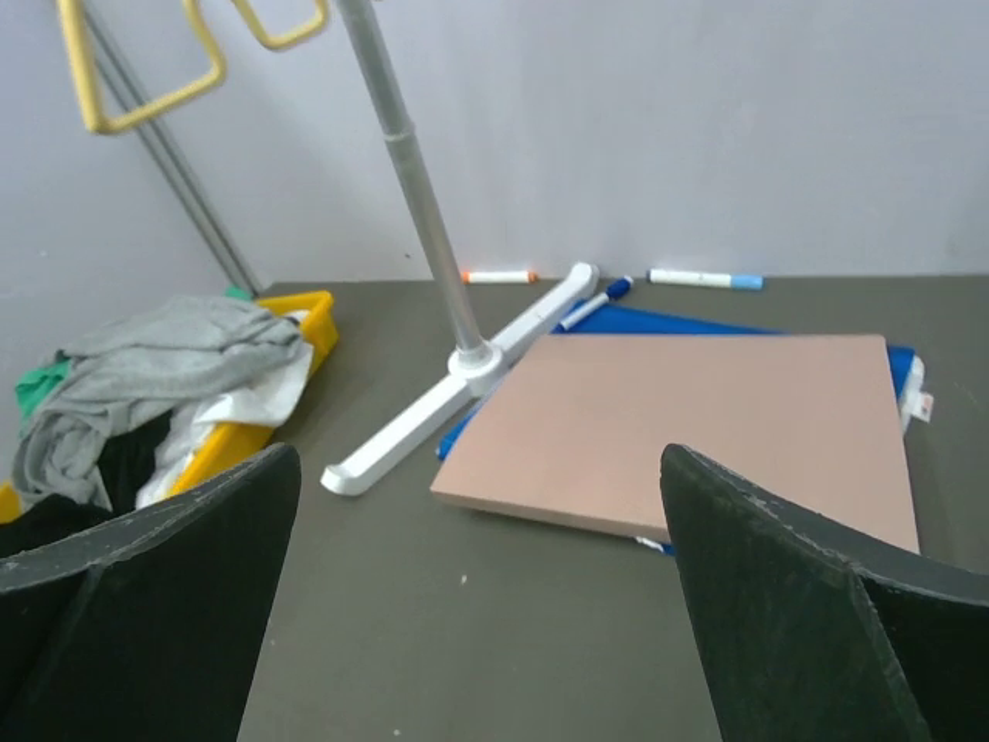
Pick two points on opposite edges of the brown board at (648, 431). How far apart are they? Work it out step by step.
Actual span ≈ 30.6 cm
Endpoints: (470, 423), (901, 443)
Span in the image = √((901 − 470)² + (443 − 423)²) = 431 px
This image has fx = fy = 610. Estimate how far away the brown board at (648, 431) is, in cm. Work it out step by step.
Distance = focal length × actual span / span in the image = 610 × 30.6 / 431 = 43.3 cm
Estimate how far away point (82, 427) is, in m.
0.577
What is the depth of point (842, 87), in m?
0.486
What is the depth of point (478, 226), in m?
0.739
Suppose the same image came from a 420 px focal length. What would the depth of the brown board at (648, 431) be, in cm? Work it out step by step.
Distance = focal length × actual span / span in the image = 420 × 30.6 / 431 = 29.8 cm
